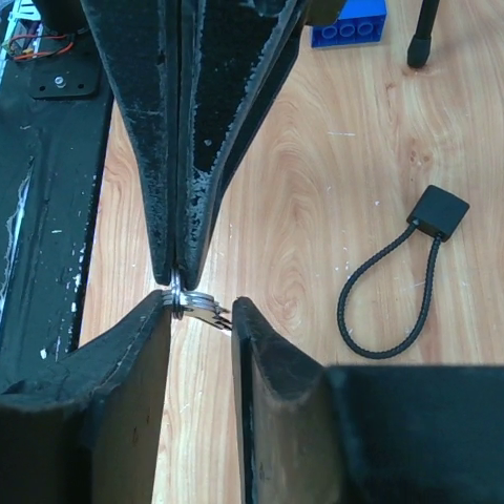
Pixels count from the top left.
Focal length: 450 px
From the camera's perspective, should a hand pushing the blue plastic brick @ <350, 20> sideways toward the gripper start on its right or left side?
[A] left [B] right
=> [B] right
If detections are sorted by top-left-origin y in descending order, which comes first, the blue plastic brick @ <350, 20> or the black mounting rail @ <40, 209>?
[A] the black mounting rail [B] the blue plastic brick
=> [A] the black mounting rail
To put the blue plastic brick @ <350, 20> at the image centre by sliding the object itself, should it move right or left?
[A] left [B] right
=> [A] left
